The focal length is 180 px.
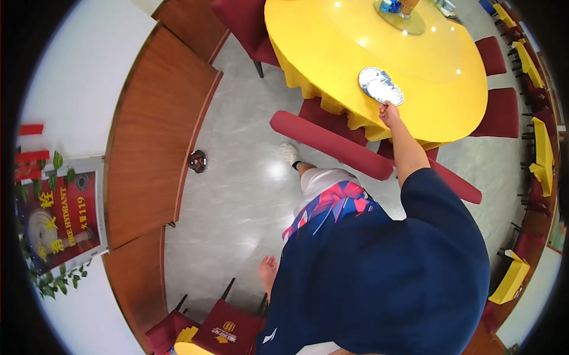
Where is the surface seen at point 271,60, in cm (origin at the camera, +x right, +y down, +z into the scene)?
(-15.4, -81.6, 102.1)

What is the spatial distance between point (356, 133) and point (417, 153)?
62.3 centimetres

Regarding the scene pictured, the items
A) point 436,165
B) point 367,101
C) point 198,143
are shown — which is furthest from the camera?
point 198,143

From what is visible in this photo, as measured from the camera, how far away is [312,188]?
0.709m

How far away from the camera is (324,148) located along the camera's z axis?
51.2 centimetres

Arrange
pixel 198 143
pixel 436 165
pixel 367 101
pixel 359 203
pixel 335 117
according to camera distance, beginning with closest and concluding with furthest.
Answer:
pixel 359 203
pixel 436 165
pixel 367 101
pixel 335 117
pixel 198 143

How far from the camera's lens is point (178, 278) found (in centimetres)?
167.1

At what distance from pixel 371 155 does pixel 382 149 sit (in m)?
0.573

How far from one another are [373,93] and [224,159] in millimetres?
1292

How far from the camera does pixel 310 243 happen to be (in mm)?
360

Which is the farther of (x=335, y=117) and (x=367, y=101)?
(x=335, y=117)

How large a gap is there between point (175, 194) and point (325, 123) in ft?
4.829

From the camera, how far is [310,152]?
1.323m

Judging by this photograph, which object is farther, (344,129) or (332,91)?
(344,129)

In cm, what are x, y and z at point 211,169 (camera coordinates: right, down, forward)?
(-74.0, -10.6, 150.5)

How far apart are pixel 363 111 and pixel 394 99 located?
0.468ft

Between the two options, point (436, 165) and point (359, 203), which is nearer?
point (359, 203)

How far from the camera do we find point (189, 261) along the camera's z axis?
1.638 metres

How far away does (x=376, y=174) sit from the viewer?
1.688 feet

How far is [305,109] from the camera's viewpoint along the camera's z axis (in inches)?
38.05

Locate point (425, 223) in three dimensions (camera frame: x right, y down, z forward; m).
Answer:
(0.160, 0.052, 0.176)

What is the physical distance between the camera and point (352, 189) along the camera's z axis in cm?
53.7

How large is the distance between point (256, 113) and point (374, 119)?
1.100 metres
